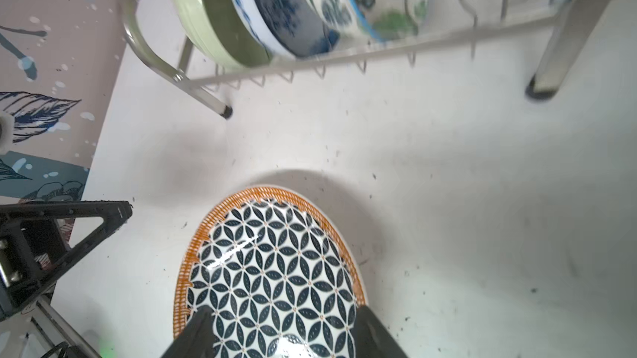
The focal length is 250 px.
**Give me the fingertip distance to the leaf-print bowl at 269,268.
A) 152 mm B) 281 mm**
A

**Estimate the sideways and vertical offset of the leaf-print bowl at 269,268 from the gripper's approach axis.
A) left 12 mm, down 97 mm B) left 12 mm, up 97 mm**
A

